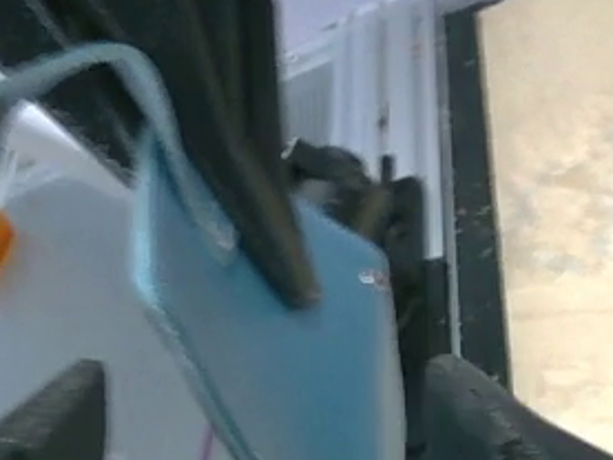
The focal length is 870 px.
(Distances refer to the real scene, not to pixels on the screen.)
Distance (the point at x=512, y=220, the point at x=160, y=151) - 42.9 centimeters
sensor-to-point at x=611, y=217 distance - 52.5 centimeters
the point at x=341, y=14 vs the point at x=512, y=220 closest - the point at x=512, y=220
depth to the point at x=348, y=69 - 72.5 centimeters
